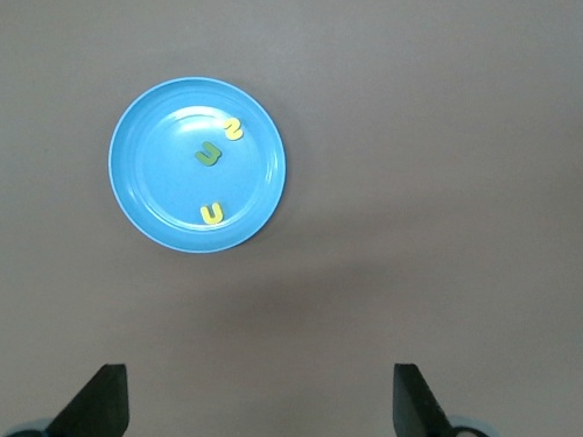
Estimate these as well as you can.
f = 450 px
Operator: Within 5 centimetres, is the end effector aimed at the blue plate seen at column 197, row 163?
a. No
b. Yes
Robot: a.
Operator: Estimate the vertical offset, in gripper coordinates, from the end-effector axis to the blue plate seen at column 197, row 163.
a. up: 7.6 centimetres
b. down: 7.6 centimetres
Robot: a.
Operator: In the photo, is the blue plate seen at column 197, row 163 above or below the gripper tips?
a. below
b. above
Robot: b.
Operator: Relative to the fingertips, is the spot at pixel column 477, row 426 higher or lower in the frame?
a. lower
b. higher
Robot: a.
